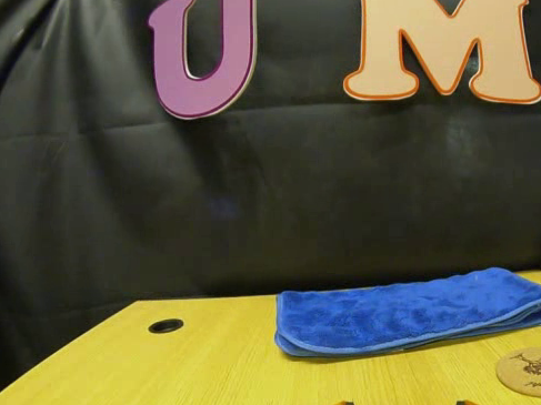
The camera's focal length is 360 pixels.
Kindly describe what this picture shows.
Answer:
A folded blue cloth and a partly visible round item rest on a light wooden table, in front of a black backdrop bearing large decorative letters.
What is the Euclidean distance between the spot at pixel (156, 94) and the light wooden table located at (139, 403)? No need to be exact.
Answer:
Best guess: 56cm.
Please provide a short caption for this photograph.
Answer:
Folded blue cloth on a wooden table
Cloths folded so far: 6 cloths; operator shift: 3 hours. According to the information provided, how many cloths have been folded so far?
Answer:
6 cloths
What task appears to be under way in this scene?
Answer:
The task may involve handling the folded blue cloth, although no action is clearly visible.
